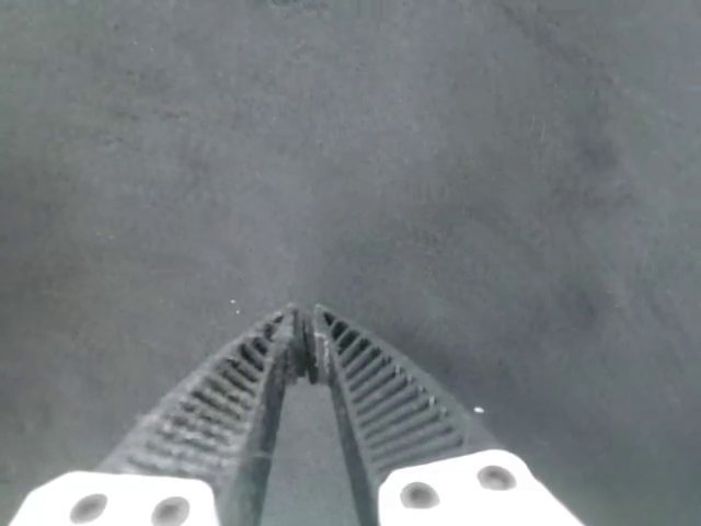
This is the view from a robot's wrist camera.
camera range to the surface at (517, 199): 15 centimetres
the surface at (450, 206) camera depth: 15 centimetres
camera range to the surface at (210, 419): 9 centimetres
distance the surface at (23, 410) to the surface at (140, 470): 9 centimetres
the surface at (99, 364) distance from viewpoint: 14 centimetres
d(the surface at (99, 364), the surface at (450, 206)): 11 centimetres
